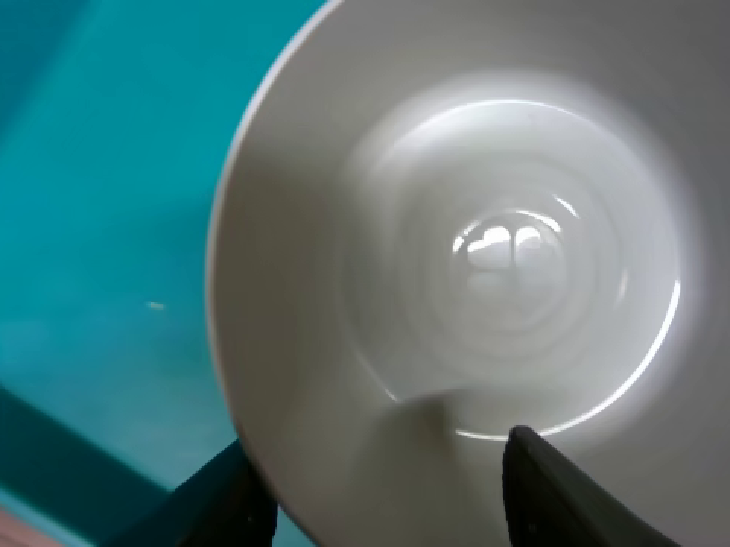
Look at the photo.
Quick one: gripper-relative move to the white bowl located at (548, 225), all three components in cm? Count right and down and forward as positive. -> [3.6, -3.4, 3.6]
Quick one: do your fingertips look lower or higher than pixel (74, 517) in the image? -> higher
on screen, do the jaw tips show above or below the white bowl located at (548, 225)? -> below
